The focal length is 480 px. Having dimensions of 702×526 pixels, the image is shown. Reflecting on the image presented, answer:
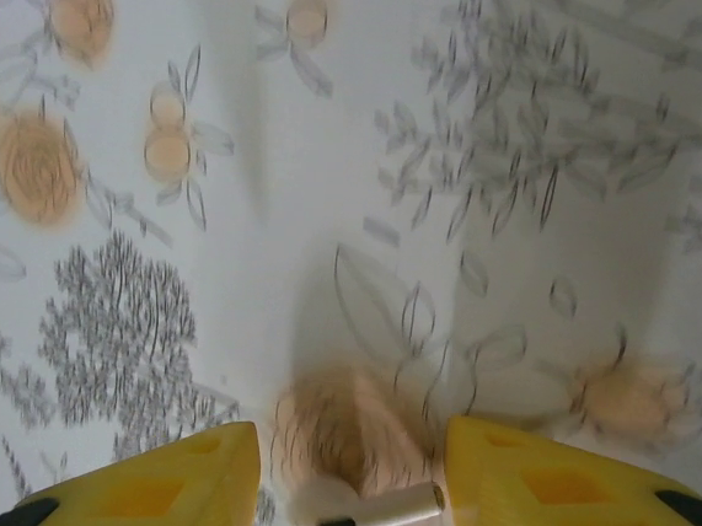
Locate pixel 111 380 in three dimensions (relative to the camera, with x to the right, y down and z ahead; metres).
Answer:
(-0.063, 0.031, 0.124)

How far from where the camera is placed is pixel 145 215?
11.2 centimetres

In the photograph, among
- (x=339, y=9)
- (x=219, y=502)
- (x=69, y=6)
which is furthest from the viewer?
(x=69, y=6)

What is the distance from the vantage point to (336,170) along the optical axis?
0.094 m

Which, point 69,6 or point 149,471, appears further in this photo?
point 69,6

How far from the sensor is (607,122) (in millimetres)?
77

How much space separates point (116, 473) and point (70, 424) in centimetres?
7.7

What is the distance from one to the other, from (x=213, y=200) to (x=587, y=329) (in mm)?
78

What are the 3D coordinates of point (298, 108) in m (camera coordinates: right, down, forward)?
(-0.010, -0.031, 0.095)

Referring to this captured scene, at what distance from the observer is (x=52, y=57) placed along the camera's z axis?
114mm

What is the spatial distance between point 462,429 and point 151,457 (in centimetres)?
5.2

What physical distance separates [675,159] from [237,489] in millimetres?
88

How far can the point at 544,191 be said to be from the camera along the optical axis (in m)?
0.082

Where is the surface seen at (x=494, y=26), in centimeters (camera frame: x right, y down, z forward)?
(2.4, -4.0, 8.0)

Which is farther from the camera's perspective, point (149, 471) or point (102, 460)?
point (102, 460)

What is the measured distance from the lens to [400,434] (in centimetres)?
9.8

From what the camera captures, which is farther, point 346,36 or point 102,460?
point 102,460

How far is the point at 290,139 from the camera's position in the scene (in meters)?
0.096

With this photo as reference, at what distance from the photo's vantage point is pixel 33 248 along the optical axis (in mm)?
127

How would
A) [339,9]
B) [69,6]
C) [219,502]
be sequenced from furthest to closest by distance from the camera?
[69,6] > [339,9] > [219,502]

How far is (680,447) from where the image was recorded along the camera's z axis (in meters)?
0.081

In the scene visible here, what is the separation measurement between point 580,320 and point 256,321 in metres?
0.065

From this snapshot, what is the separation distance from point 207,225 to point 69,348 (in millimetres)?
58
